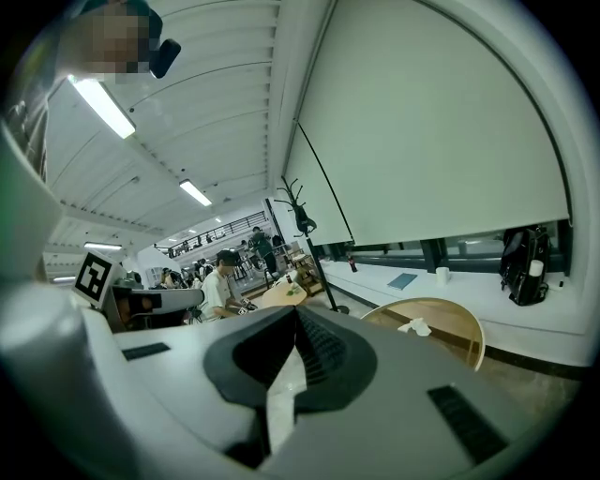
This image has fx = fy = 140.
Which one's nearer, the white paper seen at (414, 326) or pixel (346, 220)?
the white paper seen at (414, 326)
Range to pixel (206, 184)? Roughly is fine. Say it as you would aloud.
two hundred sixty-seven centimetres
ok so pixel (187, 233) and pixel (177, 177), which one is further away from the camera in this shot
pixel (187, 233)
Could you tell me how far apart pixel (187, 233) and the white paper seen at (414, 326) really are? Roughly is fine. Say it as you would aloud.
five hundred fifty-nine centimetres
